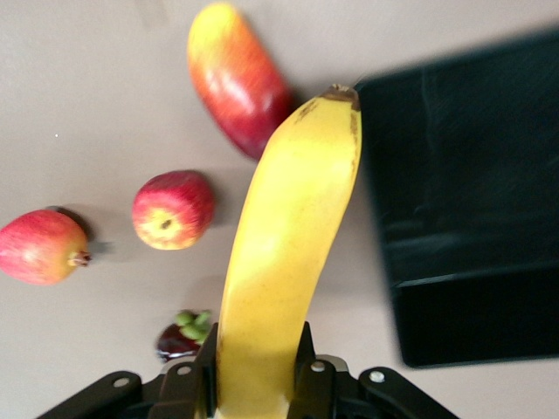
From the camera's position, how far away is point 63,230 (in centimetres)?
35.0

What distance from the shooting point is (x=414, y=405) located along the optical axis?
9.4 cm

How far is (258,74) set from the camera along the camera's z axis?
242 mm

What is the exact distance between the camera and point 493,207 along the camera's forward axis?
0.314 metres

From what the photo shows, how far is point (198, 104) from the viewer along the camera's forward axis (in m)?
0.305

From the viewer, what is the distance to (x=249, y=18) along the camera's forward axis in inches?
10.50

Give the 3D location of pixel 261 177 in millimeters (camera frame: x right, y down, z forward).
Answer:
(-7, -12, 115)

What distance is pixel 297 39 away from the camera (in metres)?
0.269

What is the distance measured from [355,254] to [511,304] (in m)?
0.157

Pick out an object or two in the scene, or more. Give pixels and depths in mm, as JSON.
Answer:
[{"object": "curved plain yellow banana", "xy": [284, 253], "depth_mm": 116}]

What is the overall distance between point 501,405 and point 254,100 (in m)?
0.493

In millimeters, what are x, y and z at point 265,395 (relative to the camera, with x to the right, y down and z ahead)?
(-6, 69, 127)

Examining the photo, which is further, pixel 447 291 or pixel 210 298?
pixel 210 298

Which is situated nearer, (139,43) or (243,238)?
(243,238)

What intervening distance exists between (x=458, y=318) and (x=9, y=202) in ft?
1.641

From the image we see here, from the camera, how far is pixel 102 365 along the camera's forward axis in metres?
0.509

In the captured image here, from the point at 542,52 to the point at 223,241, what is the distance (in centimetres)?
32.4

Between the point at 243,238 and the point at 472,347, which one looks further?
the point at 472,347
